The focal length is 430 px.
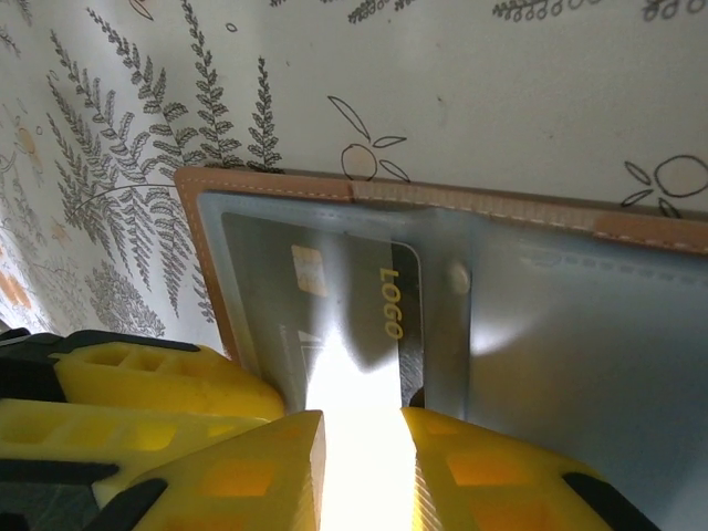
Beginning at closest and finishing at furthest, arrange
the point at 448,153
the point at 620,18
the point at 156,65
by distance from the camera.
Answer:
the point at 620,18 < the point at 448,153 < the point at 156,65

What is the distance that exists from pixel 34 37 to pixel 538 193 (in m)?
0.170

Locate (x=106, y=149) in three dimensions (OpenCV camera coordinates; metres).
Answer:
(-0.086, -0.039, 0.147)

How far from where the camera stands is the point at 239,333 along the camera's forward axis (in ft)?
0.414

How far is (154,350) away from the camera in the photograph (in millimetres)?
131

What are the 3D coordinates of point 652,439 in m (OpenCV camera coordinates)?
(0.048, 0.028, 0.069)

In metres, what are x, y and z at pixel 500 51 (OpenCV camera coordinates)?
(0.021, -0.031, 0.062)

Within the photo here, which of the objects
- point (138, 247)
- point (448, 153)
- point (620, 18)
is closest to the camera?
point (620, 18)

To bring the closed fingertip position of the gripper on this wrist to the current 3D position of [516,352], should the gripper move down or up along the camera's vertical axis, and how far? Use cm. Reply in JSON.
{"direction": "up", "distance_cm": 2.0}

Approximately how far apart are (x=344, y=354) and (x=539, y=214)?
0.055 meters

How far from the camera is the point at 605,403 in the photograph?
0.071m

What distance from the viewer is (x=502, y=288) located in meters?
0.074

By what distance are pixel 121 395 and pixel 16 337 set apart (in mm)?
50

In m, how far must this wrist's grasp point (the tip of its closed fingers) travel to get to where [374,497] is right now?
0.039

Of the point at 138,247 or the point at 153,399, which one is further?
the point at 138,247

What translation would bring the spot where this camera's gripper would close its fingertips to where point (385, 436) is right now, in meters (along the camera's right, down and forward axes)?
(0.006, 0.007, 0.013)

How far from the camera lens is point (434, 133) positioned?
0.241ft

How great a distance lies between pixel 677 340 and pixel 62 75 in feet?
0.601

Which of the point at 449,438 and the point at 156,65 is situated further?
the point at 156,65

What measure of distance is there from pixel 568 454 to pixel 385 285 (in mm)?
46

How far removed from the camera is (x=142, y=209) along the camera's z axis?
148 millimetres

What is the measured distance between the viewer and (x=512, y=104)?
0.210 ft

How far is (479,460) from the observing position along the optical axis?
0.070m

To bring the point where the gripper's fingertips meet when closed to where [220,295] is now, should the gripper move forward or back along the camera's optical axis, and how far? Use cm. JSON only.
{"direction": "forward", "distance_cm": 3.3}

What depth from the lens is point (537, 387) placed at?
7.8 centimetres

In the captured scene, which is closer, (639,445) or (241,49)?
(639,445)
